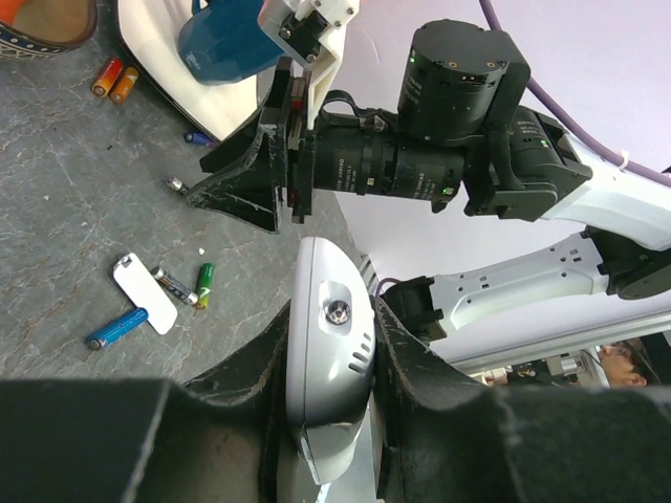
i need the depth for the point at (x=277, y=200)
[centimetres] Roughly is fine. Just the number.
30

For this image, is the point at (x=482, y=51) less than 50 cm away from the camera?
yes

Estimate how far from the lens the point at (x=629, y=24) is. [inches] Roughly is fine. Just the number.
26

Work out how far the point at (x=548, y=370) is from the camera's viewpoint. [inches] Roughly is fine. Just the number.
40

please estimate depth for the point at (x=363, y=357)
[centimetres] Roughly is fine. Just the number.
9

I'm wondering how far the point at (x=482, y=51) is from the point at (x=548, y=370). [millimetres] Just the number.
998

